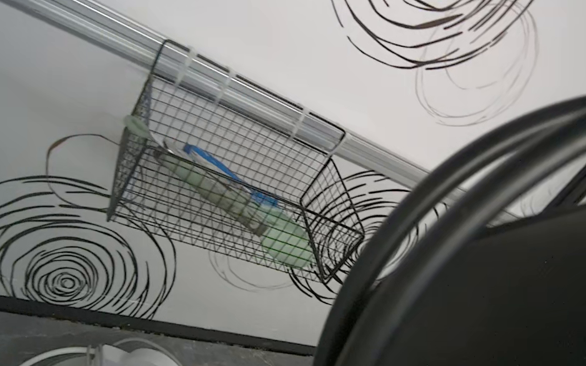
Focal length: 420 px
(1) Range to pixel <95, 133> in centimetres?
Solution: 56.2 cm
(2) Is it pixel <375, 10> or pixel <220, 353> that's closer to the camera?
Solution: pixel <375, 10>
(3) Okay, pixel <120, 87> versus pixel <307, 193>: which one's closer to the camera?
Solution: pixel <120, 87>
